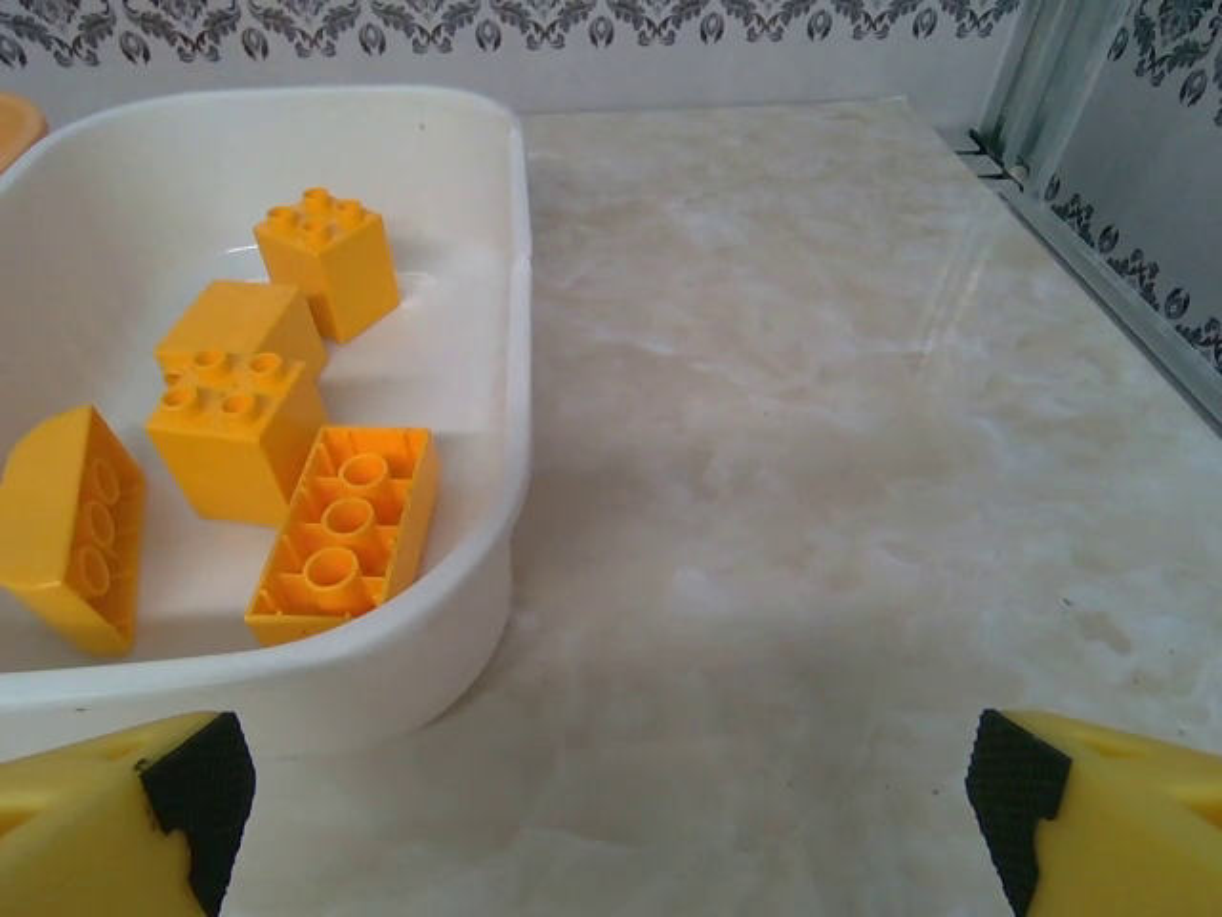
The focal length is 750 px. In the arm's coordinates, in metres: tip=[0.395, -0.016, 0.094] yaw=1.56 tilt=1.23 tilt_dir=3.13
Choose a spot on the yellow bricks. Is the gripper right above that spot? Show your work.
Yellow bricks: pixel (235, 426)
Where the gripper would land: below the picture
Error right in the picture ~ -0.097 m
Error up in the picture ~ 0.104 m
Picture right, in the arm's axes = (cos(yaw), sin(yaw)) = (cos(1.56), sin(1.56)) = (0.011, 1.000)
Picture up, in the arm's axes = (-sin(yaw), cos(yaw)) = (-1.000, 0.011)
Move = error right * picture right + error up * picture up = -0.097 * (0.011, 1.000) + 0.104 * (-1.000, 0.011) = (-0.105, -0.096) m
Target = tip + move = (0.395, -0.016) + (-0.105, -0.096) = (0.290, -0.112) m
Length of the move = sqrt((-0.105)**2 + (-0.096)**2) = 0.142 m
Lined up (within 0.02 m)? 0.142 >= 0.02, so no
